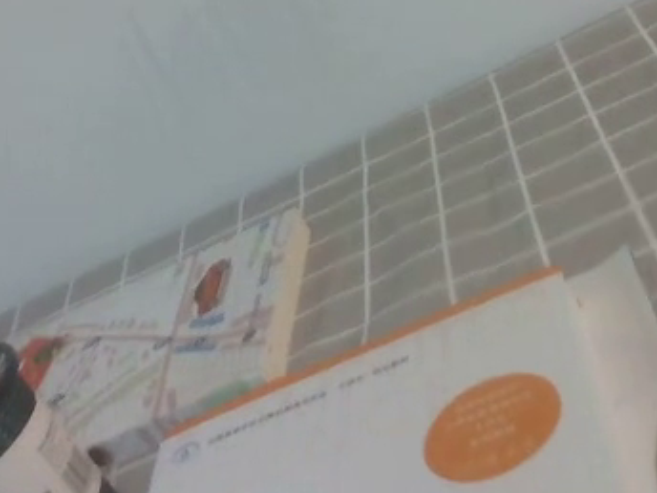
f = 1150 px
<question>Verify: the spot at pixel [27, 136] has smaller depth from the camera than the spot at pixel [535, 446]. Format: JSON</question>
<answer>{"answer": false}</answer>
<question>Estimate the camera's range to the spot at pixel [455, 128]. (in meters) Format: JSON</question>
<answer>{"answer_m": 0.736}</answer>
<question>How much more distant than the spot at pixel [589, 218] is the spot at pixel [304, 67]? (in meters) Format: JSON</question>
<answer>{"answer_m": 0.220}</answer>
<question>Quick one: the spot at pixel [247, 331] or the spot at pixel [583, 371], which is farther out from the camera? Format: JSON</question>
<answer>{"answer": "spot at pixel [247, 331]"}</answer>
<question>What distance separates the spot at pixel [247, 331] from the spot at pixel [583, 371]? (in meters) Format: JSON</question>
<answer>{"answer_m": 0.253}</answer>
